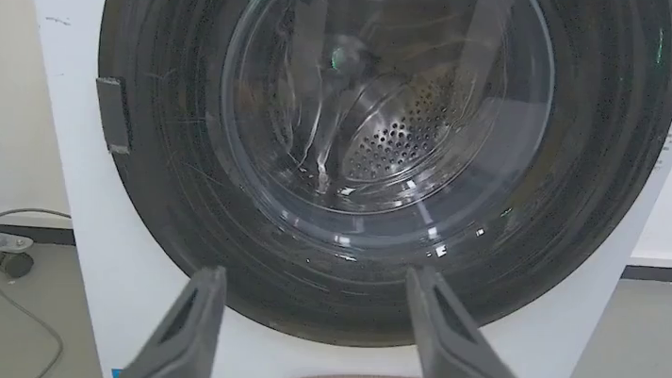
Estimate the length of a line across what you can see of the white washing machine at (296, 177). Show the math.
Real size ≈ 60.5 cm
Opposite edges: (65, 177), (664, 177)
Size in the image = 664 - 65 = 599 px
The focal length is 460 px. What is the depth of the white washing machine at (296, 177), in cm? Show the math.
Depth = focal length × real size / size in the image = 460 × 60.5 / 599 = 46.5 cm
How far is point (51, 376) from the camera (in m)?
0.74
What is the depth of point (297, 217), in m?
0.51
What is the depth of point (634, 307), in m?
1.06
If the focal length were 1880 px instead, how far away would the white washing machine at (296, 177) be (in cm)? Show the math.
Depth = focal length × real size / size in the image = 1880 × 60.5 / 599 = 189.9 cm
